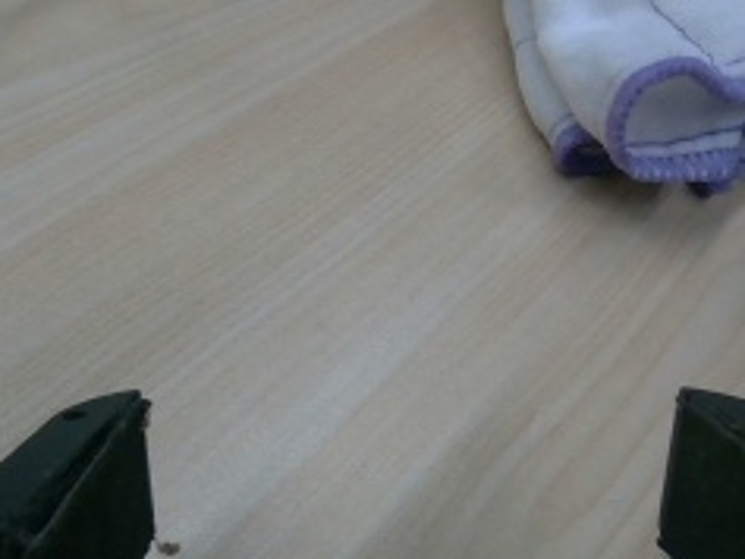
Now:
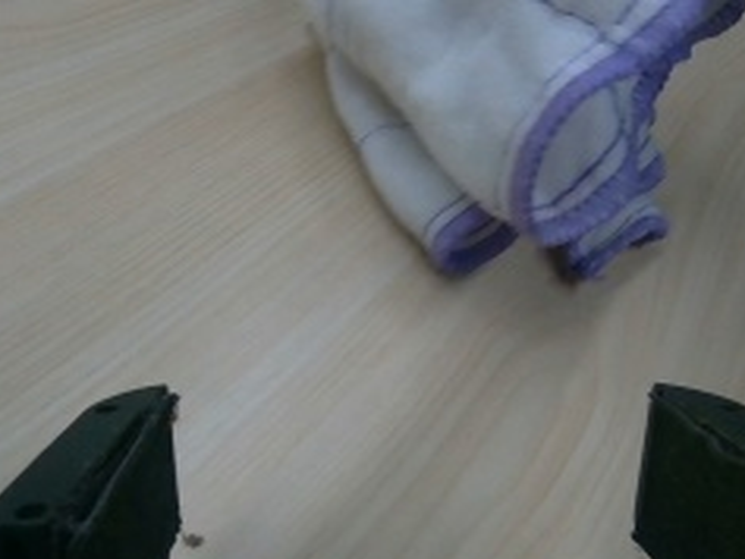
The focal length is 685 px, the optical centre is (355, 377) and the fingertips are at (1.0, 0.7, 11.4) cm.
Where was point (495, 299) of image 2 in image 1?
[669, 222]
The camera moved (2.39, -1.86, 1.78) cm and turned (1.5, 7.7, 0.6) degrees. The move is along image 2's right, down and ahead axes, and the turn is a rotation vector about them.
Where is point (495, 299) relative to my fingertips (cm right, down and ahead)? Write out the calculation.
Same point in image 1: (669, 222)
Lens distortion: small
Corrected for the turn = (669, 222) rotated by (-1.5, -7.7, -0.6) degrees = (561, 245)
Parallax in x = 561 - 495 = 66 px
Pixels from centre = 561 - 355 = 206 px
Depth = (focal length · move right - pixels from centre · move ahead) / parallax = (685 · 2.39 - 206 · 1.78) / 66 = (1637.15 - 366.68) / 66 = 1270.47 / 66 = 19.2 cm
Right of the camera = (x - centre x) · depth / focal length = (495 - 355) · 19.2 / 685 = 3.9 cm
Down from the camera = (y - centre y) · depth / focal length = (299 - 377) · 19.2 / 685 = -2.2 cm
From the fingertips = (right, down, depth) - fingertips = (3.9, -2.2, 19.2) - (1.0, 0.7, 11.4) = (2.9, -2.9, 7.8) cm
Between the fingers? no
